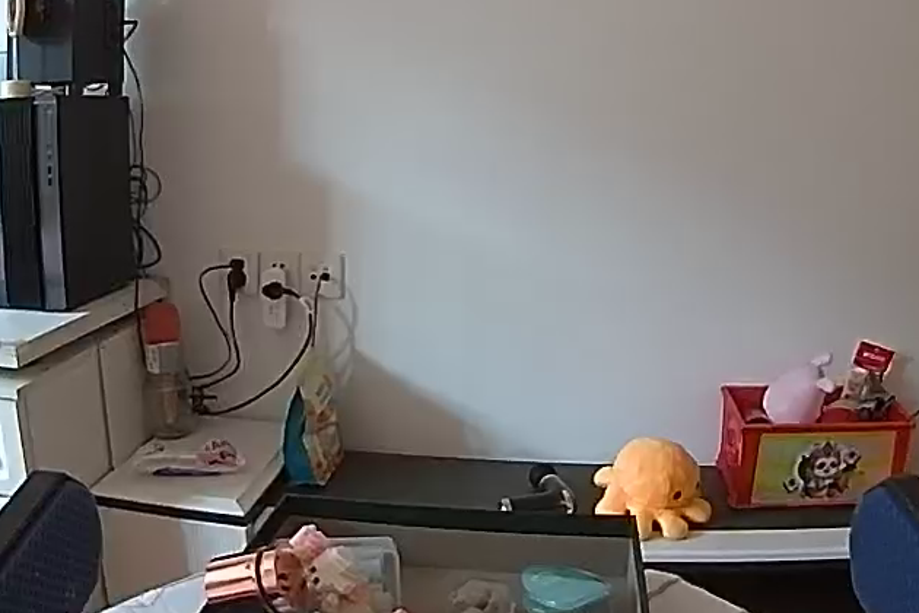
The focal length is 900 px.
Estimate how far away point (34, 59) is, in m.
1.428
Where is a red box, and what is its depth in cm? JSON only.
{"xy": [816, 447], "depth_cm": 143.9}
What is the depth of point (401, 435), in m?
1.720
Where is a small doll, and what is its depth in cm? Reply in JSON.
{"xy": [340, 584], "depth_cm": 53.9}
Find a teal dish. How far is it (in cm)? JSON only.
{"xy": [565, 594], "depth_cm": 58.2}
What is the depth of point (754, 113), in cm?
160.0
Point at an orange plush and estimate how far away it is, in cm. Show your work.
Pixel: (646, 482)
Opposite edges: (600, 488), (702, 488)
Apparent size = 702 - 600 = 102 px
Actual size ≈ 16.9 cm
Distance = focal length * actual size / apparent size = 900 * 16.9 / 102 = 149.1 cm
